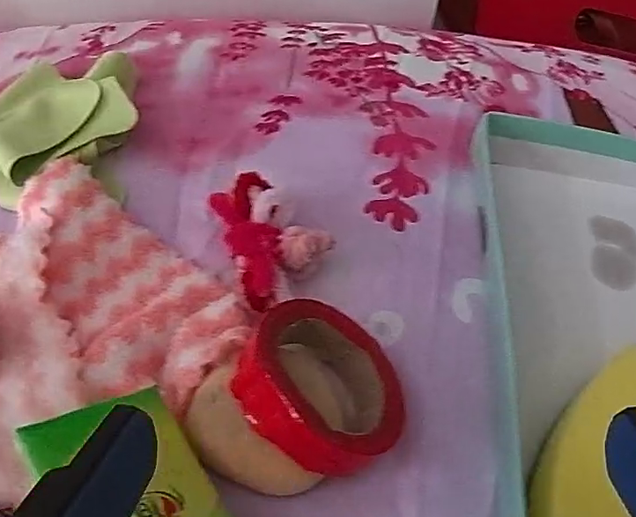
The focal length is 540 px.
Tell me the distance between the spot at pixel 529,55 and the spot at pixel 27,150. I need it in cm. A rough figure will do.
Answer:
As the crow flies, the spot at pixel 529,55 to the spot at pixel 27,150 is 30 cm.
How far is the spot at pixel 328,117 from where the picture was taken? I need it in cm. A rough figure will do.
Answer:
From the viewpoint of this photo, the spot at pixel 328,117 is 26 cm away.
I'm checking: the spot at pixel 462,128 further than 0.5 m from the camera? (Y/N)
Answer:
N
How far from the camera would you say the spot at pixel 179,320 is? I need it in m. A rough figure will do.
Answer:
The spot at pixel 179,320 lies at roughly 0.18 m from the camera.
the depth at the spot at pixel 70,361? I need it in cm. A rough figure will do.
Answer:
Measured from the camera, the spot at pixel 70,361 is 16 cm away.
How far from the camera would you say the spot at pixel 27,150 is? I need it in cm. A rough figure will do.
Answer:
The z-distance from the camera to the spot at pixel 27,150 is 21 cm.
